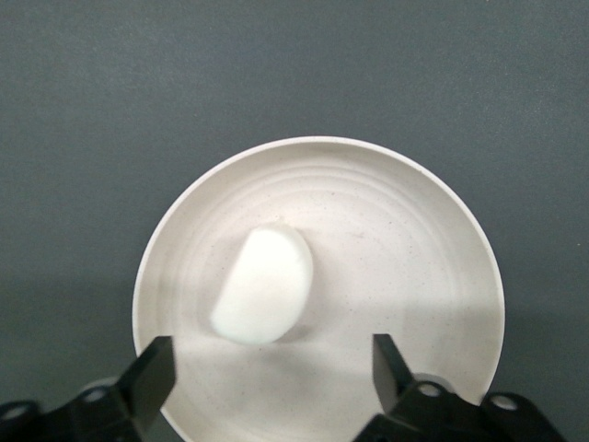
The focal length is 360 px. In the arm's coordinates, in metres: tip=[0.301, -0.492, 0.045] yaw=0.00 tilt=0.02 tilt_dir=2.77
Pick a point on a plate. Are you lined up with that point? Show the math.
Plate: pixel (406, 264)
Where the gripper would land: (280, 329)
Error right in the picture ≈ 0.074 m
Error up in the picture ≈ 0.034 m
Picture right, in the arm's axes = (cos(yaw), sin(yaw)) = (cos(0.00), sin(0.00)) = (1.000, 0.000)
Picture up, in the arm's axes = (-sin(yaw), cos(yaw)) = (0.000, 1.000)
Move = error right · picture right + error up · picture up = 0.074 · (1.000, 0.000) + 0.034 · (0.000, 1.000) = (0.074, 0.034) m
Target = tip + move = (0.301, -0.492) + (0.074, 0.034) = (0.375, -0.458) m
Distance to move = √(0.074² + 0.034²) = 0.081 m
Lined up (within 0.02 m)? 0.081 ≥ 0.02, so no
